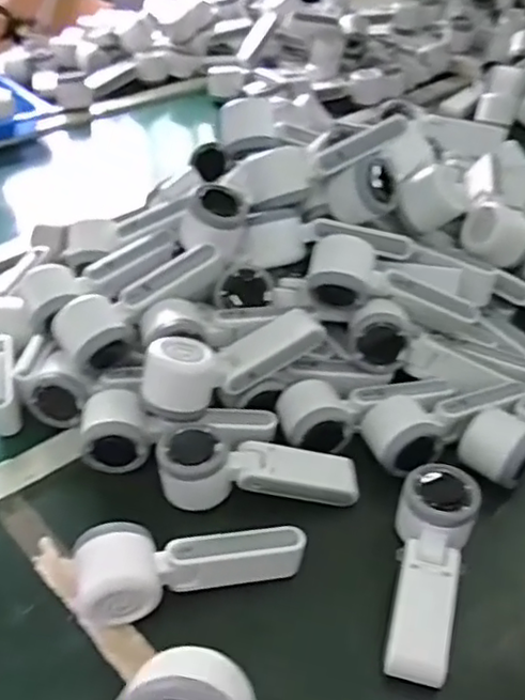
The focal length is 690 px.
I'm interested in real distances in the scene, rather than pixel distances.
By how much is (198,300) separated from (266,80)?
0.751 meters

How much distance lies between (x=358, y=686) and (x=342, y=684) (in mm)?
12

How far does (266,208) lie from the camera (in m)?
0.693

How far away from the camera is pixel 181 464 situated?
1.798 ft

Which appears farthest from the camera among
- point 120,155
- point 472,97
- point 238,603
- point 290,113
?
point 120,155

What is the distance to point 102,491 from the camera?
1.918 ft

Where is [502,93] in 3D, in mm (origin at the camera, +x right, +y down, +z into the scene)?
(397, -423, 1178)

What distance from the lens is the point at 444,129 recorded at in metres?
0.926

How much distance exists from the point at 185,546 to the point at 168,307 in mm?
243

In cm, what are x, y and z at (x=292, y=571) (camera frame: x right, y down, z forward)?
(2.3, 17.3, 52.5)

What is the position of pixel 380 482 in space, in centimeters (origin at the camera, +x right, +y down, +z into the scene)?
(10.3, 11.7, 59.7)

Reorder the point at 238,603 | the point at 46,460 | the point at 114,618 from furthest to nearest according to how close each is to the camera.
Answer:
the point at 46,460
the point at 238,603
the point at 114,618

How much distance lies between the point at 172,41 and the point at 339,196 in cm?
88.6

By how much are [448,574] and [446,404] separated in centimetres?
18.0

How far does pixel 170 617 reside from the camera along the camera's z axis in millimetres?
521

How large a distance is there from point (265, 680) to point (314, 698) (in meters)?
0.039

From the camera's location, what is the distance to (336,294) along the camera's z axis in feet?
2.168

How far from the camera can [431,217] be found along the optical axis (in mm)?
725

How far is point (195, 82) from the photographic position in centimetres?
138.5

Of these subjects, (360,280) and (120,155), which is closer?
(360,280)

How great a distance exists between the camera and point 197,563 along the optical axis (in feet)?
1.648
